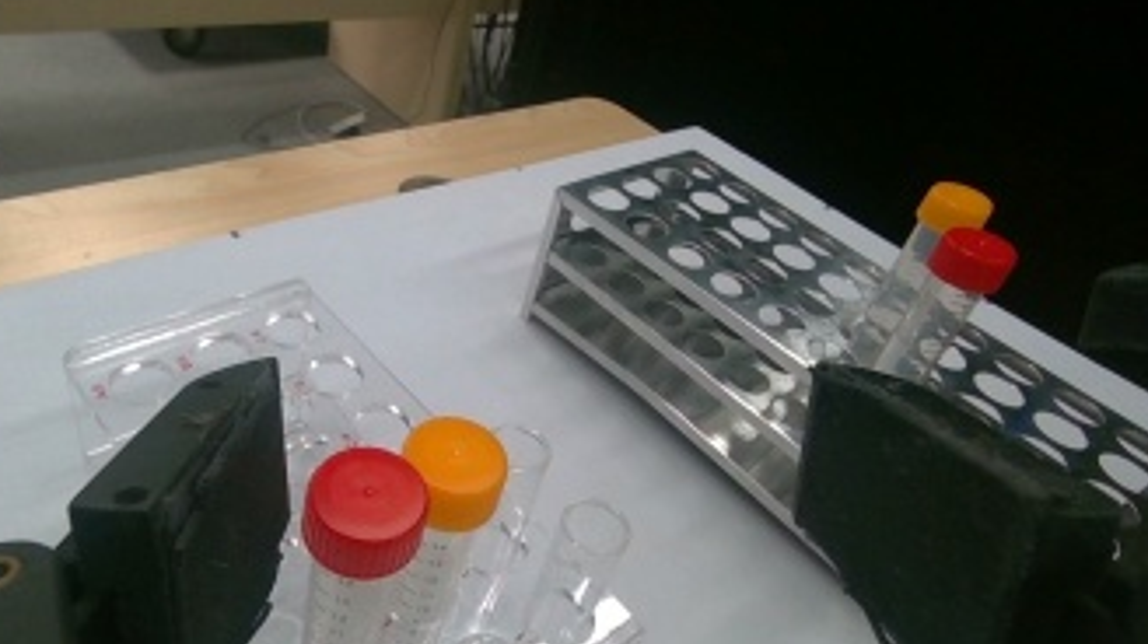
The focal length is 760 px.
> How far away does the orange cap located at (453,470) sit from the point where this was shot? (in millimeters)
142
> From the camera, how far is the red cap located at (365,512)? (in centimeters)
12.4
